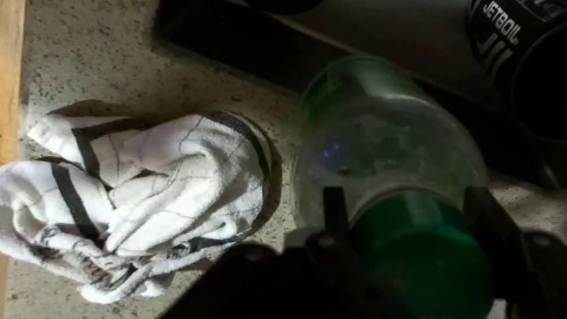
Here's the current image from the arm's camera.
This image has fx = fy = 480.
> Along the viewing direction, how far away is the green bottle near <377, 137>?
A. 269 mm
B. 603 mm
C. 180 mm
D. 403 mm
C
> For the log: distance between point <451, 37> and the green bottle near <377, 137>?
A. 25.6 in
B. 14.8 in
B
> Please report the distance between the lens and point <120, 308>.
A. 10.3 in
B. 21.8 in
B
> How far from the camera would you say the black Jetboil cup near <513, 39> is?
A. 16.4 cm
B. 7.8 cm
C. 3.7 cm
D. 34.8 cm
D
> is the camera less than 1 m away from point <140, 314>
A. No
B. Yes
B
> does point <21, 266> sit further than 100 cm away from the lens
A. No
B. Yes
A
